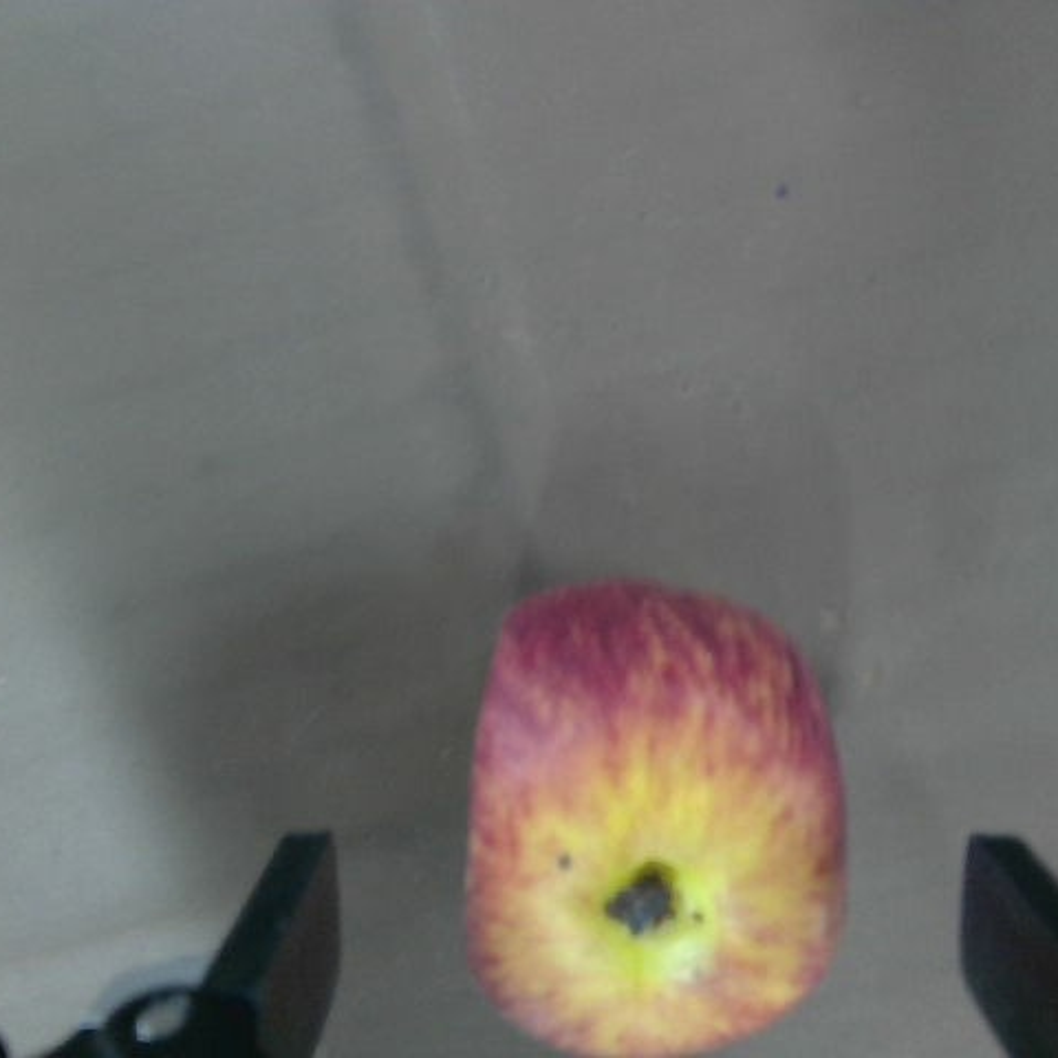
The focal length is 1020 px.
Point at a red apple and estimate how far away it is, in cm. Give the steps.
Pixel: (657, 882)
Edges: (470, 819), (843, 819)
Size in pixels = 843 − 470 = 373 px
Actual size ≈ 4.9 cm
Distance = focal length × actual size ÷ size in pixels = 1020 × 4.9 ÷ 373 = 13.4 cm
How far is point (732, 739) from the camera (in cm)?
12.9
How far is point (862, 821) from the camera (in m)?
0.195
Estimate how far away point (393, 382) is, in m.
0.181
